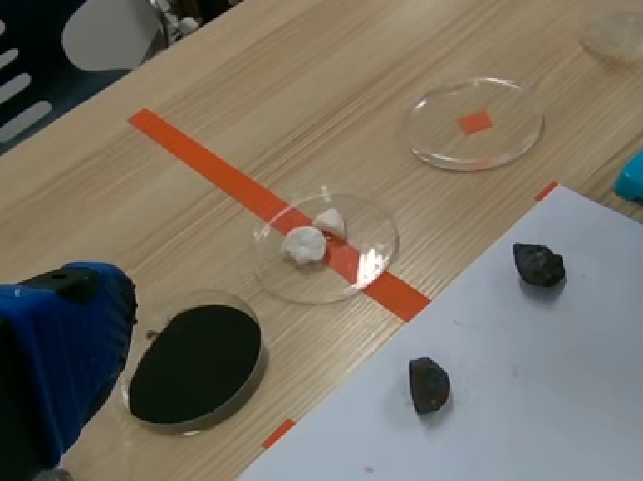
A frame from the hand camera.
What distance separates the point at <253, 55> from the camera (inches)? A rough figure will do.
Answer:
About 23in.
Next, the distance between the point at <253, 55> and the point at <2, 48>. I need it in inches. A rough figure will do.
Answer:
About 26in.
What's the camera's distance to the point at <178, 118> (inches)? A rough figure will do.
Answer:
About 21in.
